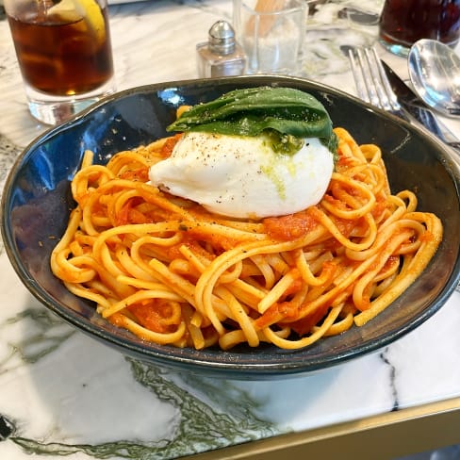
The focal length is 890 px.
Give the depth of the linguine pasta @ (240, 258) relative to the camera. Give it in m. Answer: Estimated at 0.471 metres.
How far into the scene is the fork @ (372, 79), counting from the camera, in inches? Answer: It's roughly 26.5 inches from the lens.
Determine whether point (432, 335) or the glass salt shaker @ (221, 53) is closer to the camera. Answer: Point (432, 335), by the look of it.
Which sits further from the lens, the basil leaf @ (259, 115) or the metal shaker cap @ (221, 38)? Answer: I'd go with the metal shaker cap.
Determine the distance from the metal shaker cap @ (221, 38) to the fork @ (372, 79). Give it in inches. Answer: About 4.6 inches apart.
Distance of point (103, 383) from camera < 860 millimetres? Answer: Yep.
